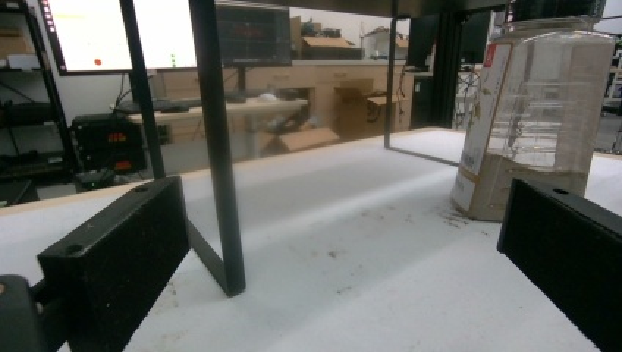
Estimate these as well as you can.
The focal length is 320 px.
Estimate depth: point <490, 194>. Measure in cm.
28.1 centimetres
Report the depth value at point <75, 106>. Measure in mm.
2476 millimetres
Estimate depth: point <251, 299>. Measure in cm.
19.7 centimetres
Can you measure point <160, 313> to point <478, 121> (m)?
0.287 metres
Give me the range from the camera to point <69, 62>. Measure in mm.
1280 millimetres
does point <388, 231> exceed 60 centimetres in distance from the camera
No
